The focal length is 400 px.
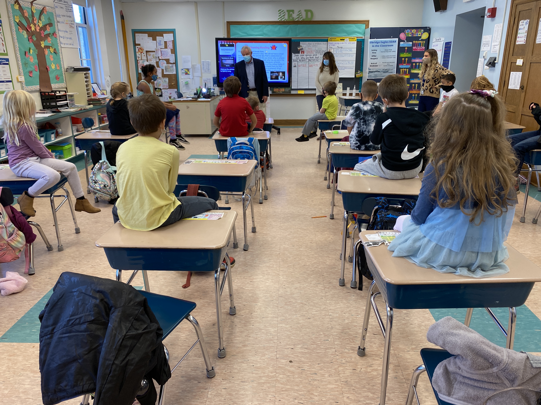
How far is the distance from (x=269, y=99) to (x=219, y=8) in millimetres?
2134

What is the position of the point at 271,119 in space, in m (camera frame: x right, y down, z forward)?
(0.01, -1.13, 5.34)

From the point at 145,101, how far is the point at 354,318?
1.62 metres

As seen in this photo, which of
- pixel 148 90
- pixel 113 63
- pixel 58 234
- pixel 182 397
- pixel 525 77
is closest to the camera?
pixel 182 397

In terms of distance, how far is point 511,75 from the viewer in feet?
16.4

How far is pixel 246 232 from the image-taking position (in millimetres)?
3148

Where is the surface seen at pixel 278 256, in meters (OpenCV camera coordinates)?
(0.06, 0.41, 3.03)

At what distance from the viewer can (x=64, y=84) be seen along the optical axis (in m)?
6.10

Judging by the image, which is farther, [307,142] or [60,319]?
[307,142]

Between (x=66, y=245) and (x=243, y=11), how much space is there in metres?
6.81

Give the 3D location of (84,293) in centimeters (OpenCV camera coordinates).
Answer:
(-50, 24, 106)

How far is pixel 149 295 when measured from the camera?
5.57 ft

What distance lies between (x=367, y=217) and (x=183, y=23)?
22.8ft

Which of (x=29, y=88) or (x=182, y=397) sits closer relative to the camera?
(x=182, y=397)

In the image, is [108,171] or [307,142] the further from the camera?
[307,142]

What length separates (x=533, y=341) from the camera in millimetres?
2029

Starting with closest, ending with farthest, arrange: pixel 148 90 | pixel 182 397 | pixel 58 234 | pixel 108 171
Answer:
pixel 182 397 → pixel 58 234 → pixel 108 171 → pixel 148 90

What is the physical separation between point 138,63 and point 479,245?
28.7 feet

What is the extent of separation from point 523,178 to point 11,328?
402 centimetres

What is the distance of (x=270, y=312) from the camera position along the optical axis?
2.31 metres

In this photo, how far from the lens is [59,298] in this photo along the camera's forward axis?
108 centimetres

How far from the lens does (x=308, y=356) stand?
76.4 inches

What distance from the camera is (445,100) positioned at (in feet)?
15.1
